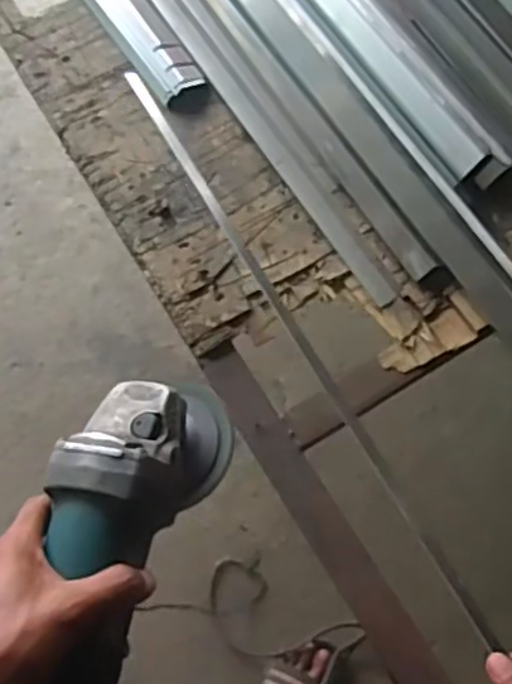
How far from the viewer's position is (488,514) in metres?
1.361

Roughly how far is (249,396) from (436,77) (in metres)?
0.367

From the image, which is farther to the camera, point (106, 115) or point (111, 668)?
point (106, 115)

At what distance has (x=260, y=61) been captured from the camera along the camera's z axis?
78.9 centimetres

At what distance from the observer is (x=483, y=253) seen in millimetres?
682

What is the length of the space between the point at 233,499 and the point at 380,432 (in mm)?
304

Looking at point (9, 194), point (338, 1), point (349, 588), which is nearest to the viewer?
point (349, 588)

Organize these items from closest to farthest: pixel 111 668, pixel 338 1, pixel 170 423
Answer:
pixel 111 668, pixel 170 423, pixel 338 1

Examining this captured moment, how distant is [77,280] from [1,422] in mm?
334

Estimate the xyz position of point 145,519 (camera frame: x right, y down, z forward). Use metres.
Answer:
(-0.067, 0.107, 0.448)

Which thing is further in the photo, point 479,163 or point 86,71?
point 86,71

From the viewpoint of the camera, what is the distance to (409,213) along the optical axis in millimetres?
711

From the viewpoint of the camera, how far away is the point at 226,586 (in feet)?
4.512

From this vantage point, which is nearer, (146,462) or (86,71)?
(146,462)

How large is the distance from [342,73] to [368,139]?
7.8 centimetres

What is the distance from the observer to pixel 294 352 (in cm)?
150.4

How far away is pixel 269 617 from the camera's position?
53.19 inches

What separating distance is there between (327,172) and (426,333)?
0.192 meters

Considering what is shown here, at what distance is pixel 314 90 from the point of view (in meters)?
0.766

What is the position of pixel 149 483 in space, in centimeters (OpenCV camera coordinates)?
(-6.3, 8.5, 44.2)

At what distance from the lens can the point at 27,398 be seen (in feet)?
4.885

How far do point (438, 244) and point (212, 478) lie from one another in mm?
333

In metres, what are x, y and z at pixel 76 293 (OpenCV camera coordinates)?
(-0.377, -0.099, 1.571)
